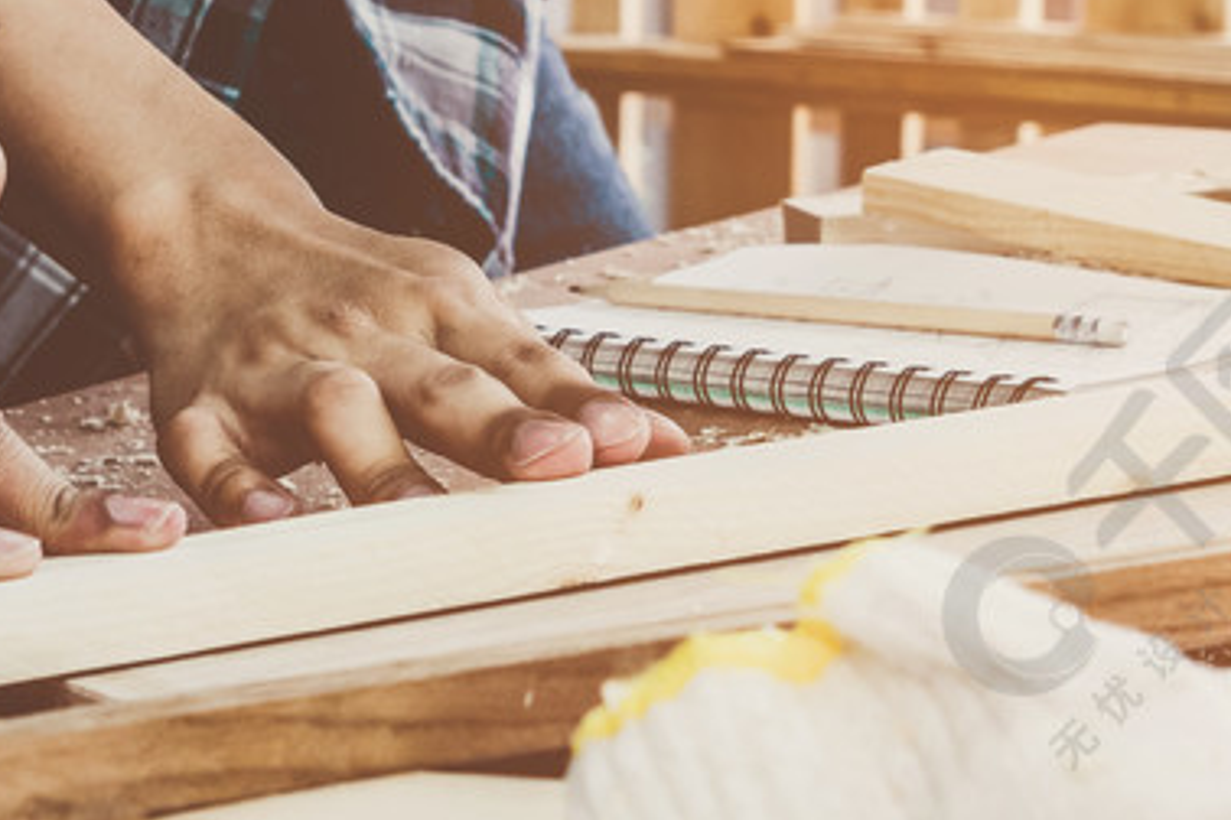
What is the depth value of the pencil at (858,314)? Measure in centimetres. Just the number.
89.7

